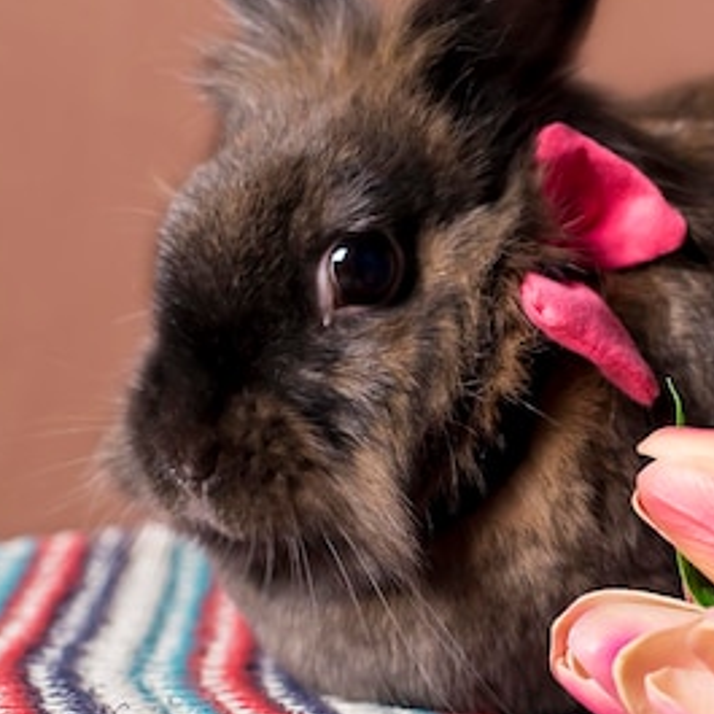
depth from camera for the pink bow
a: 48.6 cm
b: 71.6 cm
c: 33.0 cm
b
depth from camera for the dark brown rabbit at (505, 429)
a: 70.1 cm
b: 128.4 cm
a
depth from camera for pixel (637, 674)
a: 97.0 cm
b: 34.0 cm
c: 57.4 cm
c
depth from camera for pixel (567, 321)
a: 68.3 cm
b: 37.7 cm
a
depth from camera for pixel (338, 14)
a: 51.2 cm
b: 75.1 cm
b
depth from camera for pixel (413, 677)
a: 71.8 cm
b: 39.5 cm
a
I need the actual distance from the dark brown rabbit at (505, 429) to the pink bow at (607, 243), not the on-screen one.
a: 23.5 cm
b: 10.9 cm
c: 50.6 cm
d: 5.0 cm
d
